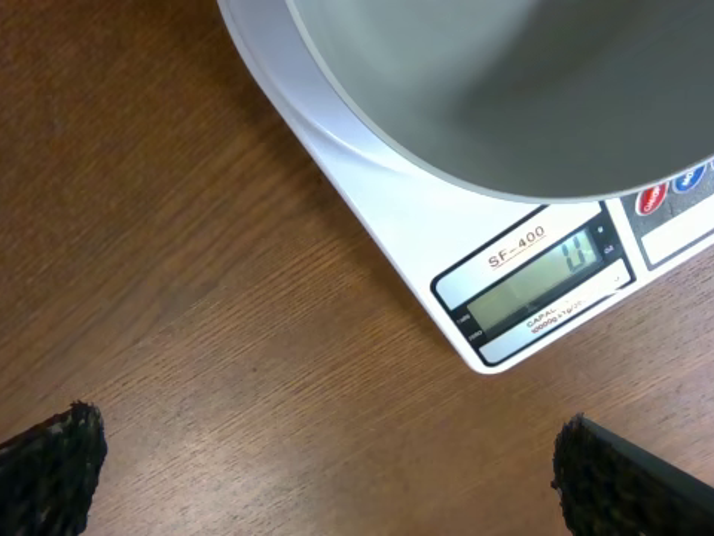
Checking: how far is the point at 469,36 from my camera right now? Answer: 13.0 centimetres
The point at 558,78 or the point at 695,127, which one's closer? Answer: The point at 695,127
Judging from the image, how far is the point at 454,431 from the point at 558,78? Answer: 16.7 centimetres
What's the camera's distance to the point at 473,46? Answer: 13.1 centimetres
Depth of the point at 454,431 minus depth of the point at 240,218? Answer: 5.4 centimetres
Estimate the distance between the camera and the point at 326,209. Answer: 18.6 centimetres
